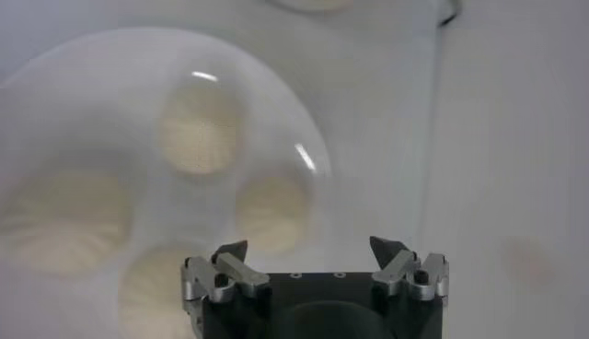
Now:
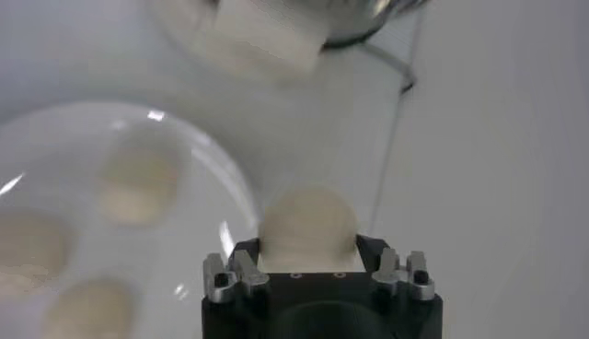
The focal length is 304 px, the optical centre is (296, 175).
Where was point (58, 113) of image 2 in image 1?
[105, 42]
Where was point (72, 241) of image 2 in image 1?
[135, 200]
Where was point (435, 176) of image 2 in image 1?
[501, 102]
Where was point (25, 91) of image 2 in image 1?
[57, 21]
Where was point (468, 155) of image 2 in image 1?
[541, 71]
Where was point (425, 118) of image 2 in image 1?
[476, 47]
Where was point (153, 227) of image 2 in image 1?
[219, 179]
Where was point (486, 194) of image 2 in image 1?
[573, 106]
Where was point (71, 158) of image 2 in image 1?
[122, 101]
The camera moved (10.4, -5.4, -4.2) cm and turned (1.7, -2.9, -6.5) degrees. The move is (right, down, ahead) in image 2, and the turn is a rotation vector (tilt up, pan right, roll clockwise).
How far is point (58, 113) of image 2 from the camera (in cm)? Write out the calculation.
In image 1: (105, 42)
Lens distortion: small
Corrected for the turn = (105, 42) rotated by (-1.7, 2.9, 6.5) degrees = (143, 37)
Parallax in x = 143 − 58 = 85 px
Pixels from centre = 143 − 296 = -153 px
Depth = (focal length × move right − pixels from centre × move ahead) ÷ parallax = (304 × 10.4 − (-153) × (-4.2)) ÷ 85 = (3161.6 − 642.6) ÷ 85 = 2519 ÷ 85 = 29.6 cm
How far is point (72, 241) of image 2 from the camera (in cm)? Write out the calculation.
In image 1: (135, 200)
Lens distortion: small
Corrected for the turn = (135, 200) rotated by (-1.7, 2.9, 6.5) degrees = (152, 191)
Parallax in x = 152 − 72 = 80 px
Pixels from centre = 152 − 296 = -144 px
Depth = (focal length × move right − pixels from centre × move ahead) ÷ parallax = (304 × 10.4 − (-144) × (-4.2)) ÷ 80 = (3161.6 − 604.8) ÷ 80 = 2556.8 ÷ 80 = 32.0 cm
